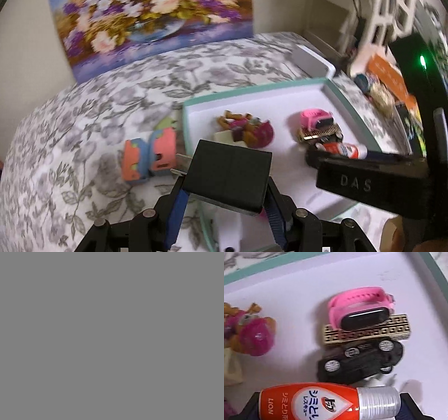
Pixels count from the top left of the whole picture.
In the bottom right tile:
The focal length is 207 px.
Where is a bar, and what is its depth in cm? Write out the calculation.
Location: (369, 333)
Endpoints: (322, 333), (410, 326)
Apparent size = √((410 - 322)² + (333 - 326)²) = 88 px
Physical size ≈ 8.0 cm
Depth = focal length × physical size / apparent size = 207 × 8.0 / 88 = 18.8 cm
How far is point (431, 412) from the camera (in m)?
0.161
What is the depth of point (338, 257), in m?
0.232
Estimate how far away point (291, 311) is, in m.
0.219
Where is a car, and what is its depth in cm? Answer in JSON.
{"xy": [358, 360], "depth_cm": 15.7}
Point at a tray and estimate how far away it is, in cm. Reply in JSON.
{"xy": [440, 278], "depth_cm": 18.6}
